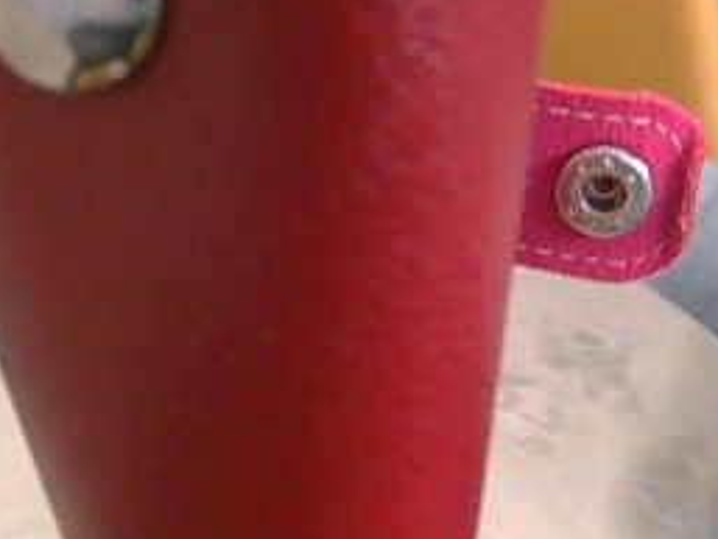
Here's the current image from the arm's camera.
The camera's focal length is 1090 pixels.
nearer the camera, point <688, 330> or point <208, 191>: point <208, 191>
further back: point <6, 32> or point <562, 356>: point <562, 356>
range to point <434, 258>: 1.5 inches
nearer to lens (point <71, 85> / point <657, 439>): point <71, 85>
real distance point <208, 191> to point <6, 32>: 0.3 inches
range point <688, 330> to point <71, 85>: 27.3 inches
